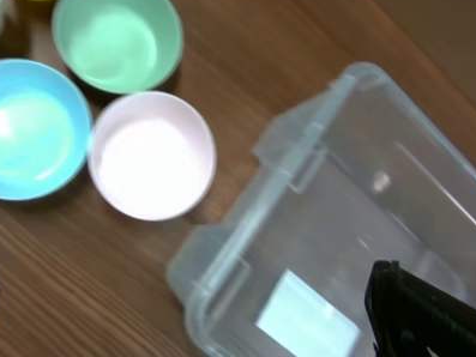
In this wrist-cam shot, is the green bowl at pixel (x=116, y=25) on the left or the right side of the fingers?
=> It's left for the green bowl at pixel (x=116, y=25).
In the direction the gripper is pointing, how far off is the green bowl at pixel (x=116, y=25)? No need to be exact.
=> It's 14 inches.
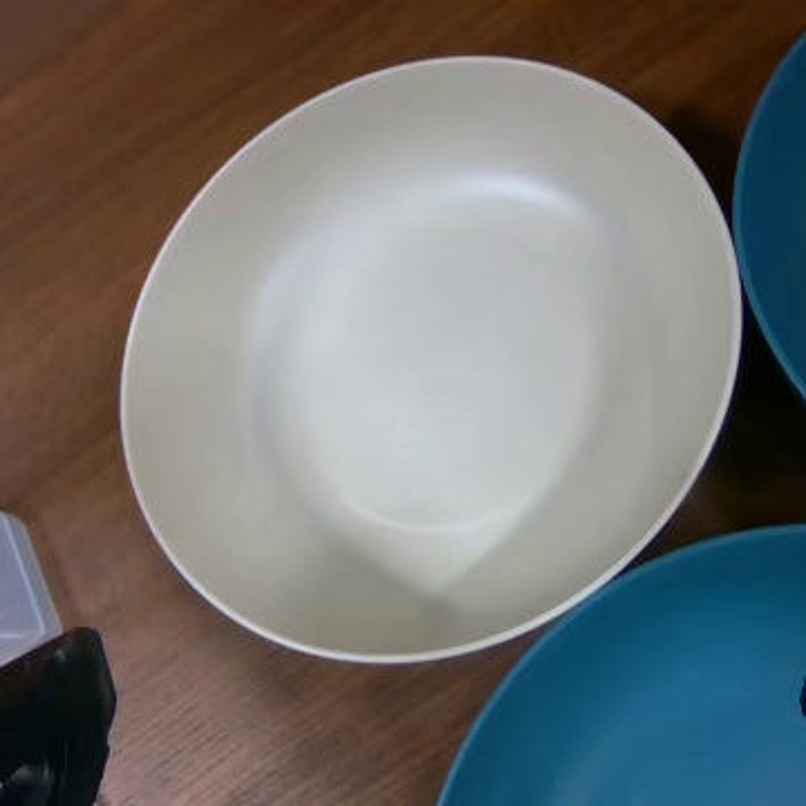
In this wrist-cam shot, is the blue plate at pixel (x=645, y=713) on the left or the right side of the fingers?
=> It's right for the blue plate at pixel (x=645, y=713).
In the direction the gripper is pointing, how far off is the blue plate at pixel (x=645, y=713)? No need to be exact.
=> It's 3 inches.
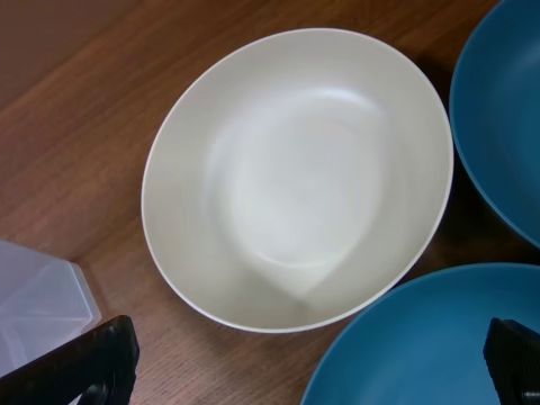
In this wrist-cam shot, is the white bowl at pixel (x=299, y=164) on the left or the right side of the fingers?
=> It's left for the white bowl.
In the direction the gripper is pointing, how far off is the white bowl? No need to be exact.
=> It's 8 inches.
